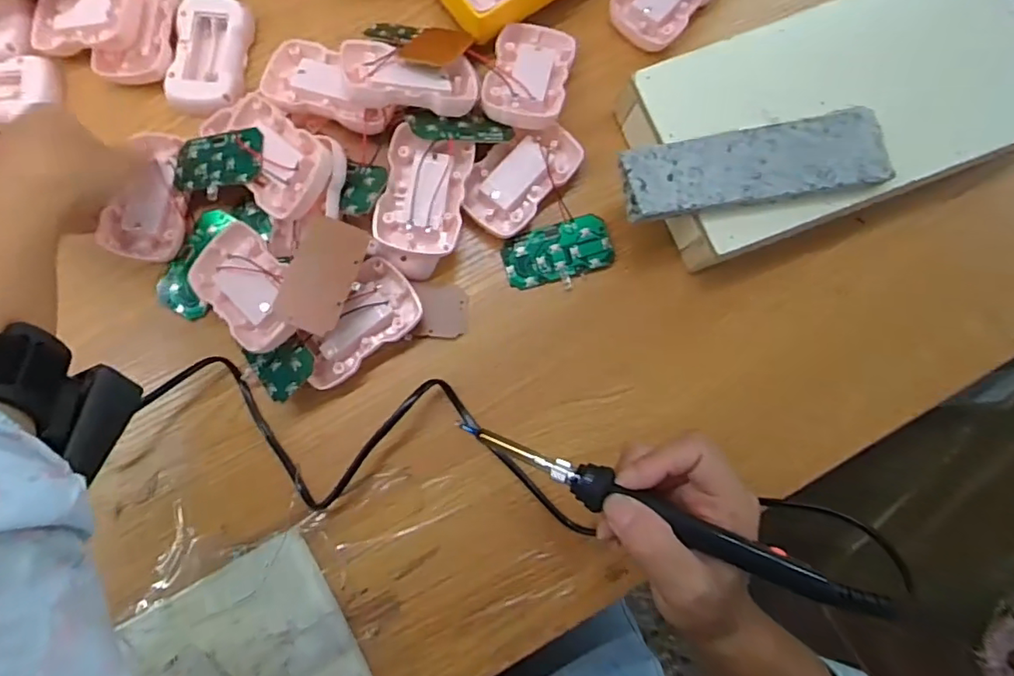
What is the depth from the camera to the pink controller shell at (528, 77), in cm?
40.5
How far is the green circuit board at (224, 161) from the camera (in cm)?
38.0
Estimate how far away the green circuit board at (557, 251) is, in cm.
39.6
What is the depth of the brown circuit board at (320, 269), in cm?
35.0
